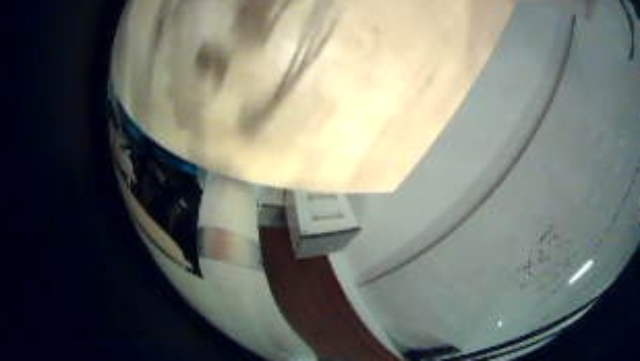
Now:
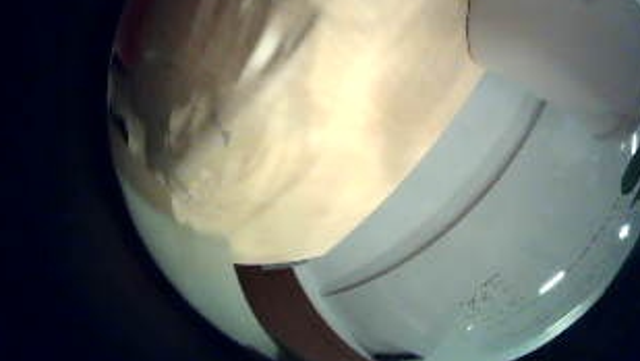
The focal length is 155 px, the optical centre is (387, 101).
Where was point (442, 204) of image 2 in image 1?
[491, 158]
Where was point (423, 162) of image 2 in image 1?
[469, 121]
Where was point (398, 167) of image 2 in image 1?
[473, 58]
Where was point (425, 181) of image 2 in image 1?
[473, 139]
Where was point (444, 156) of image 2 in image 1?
[488, 113]
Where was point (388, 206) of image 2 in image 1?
[437, 170]
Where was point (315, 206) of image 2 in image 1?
[429, 64]
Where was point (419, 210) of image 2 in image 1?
[469, 168]
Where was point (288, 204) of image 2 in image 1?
[418, 47]
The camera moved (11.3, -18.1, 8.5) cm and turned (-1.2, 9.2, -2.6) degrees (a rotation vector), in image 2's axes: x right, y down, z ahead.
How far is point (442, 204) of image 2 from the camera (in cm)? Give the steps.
Same point in image 1: (491, 158)
Lens distortion: too large to triangulate
Depth by eye ≈ 56.6 cm
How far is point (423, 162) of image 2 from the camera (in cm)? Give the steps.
Same point in image 1: (469, 121)
Lens distortion: too large to triangulate
Depth by eye ≈ 67.3 cm
